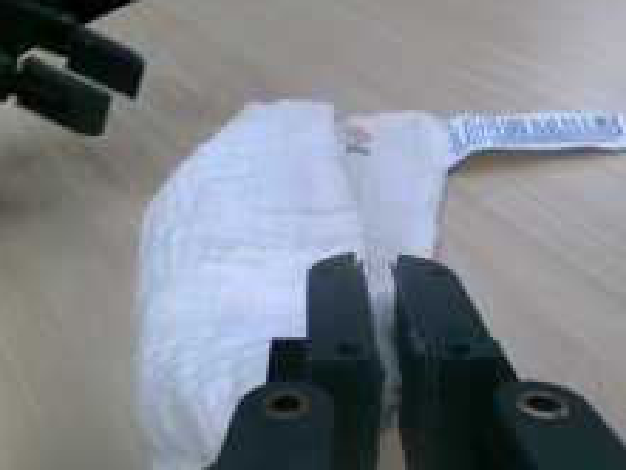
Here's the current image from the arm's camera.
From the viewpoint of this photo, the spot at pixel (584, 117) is 309 millimeters away.
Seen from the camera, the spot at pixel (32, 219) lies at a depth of 350 millimeters.
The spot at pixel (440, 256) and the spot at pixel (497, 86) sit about 129 millimeters from each other.
